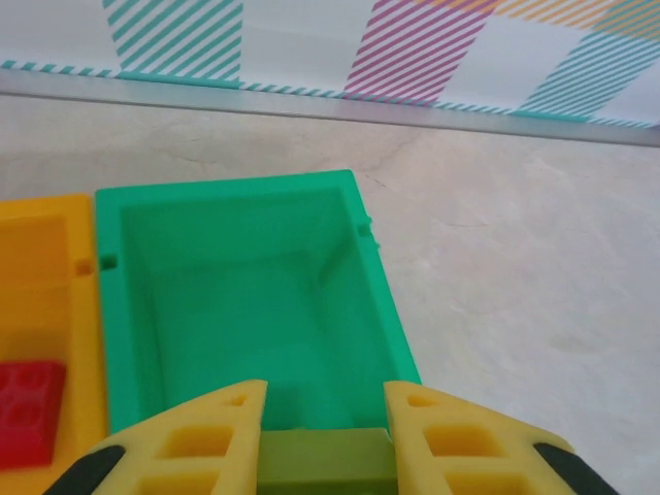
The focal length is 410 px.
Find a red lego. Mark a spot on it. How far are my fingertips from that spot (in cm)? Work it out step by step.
Where the fingertips would meet: at (327, 402), depth: about 9.3 cm
Red lego: at (26, 407), depth: about 18.0 cm
Forward = object depth - fingertip depth = 18.0 - 9.3 = 8.7 cm
Right of the fingertips: about -13.5 cm
Down from the fingertips: about 3.6 cm
Straight-line distance = sqrt(forward^2 + right^2 + down^2) = sqrt(8.7^2 + (-13.5)^2 + 3.6^2) = 16.5 cm
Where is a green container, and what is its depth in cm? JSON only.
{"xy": [124, 309], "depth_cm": 15.6}
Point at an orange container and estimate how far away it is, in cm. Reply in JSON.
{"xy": [41, 278], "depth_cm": 20.6}
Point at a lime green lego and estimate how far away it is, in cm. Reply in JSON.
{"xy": [325, 461], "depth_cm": 7.4}
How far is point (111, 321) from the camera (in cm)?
15.3
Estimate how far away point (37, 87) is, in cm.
28.4
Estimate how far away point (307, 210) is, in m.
0.209
